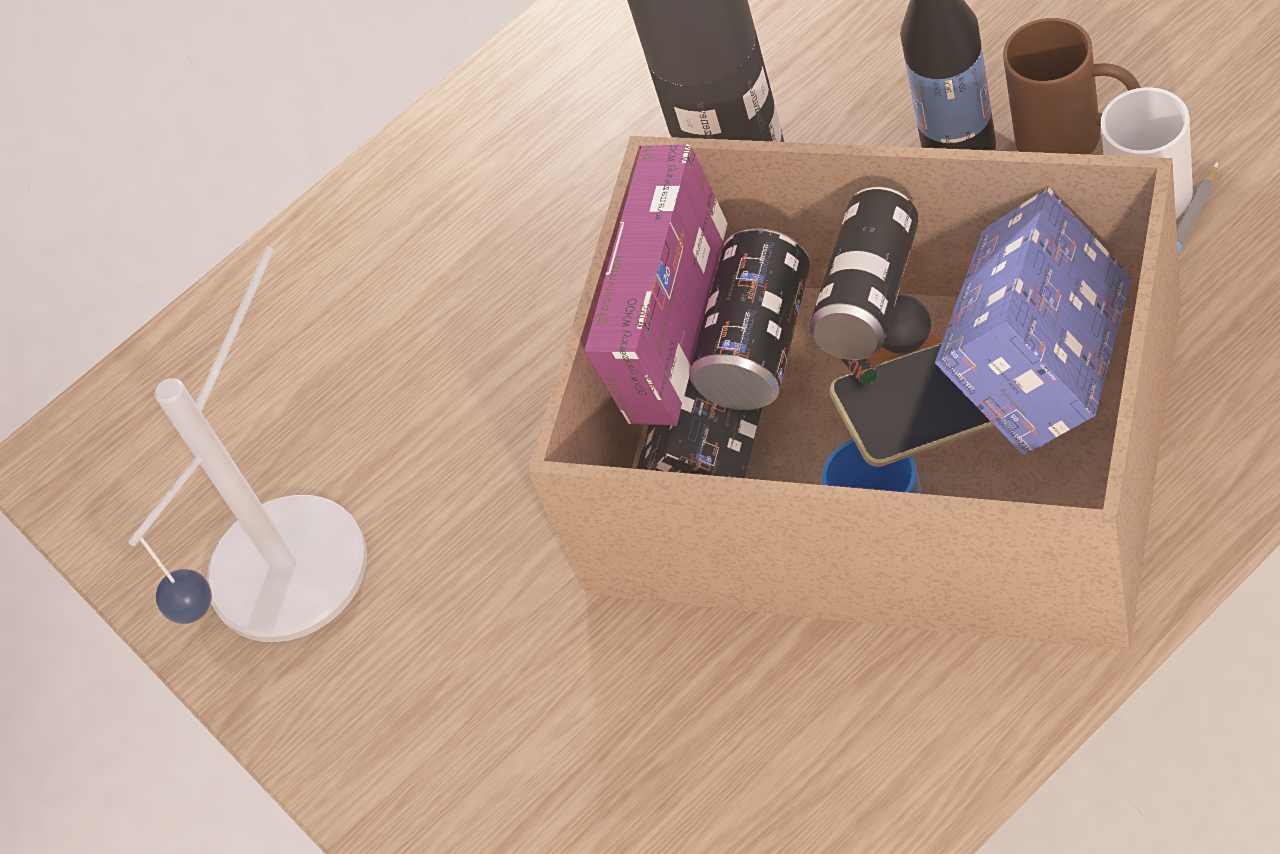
Prompt: Say the depth of the box near (x=1035, y=322). Report lengths in feet. Round it.
Response: 5 feet

Prompt: Is the ball near (x=184, y=596) less than 7 feet from the camera?
Response: yes

Prompt: How far is the point at (x=646, y=438) from where the picture was taken in feet? Round it.
Response: 6 feet

Prompt: Depth reading at the mug near (x=1059, y=101) in feet? Round it.
Response: 6 feet

Prompt: Say the depth of the point at (x=622, y=405). Report lengths in feet. Round it.
Response: 6 feet

Prompt: If I'm looking through this camera, how far away is the point at (x=683, y=529) in feet? Round it.
Response: 5 feet

Prompt: What distance separates the point at (x=1065, y=543) from the camera in feet? Round it.
Response: 5 feet

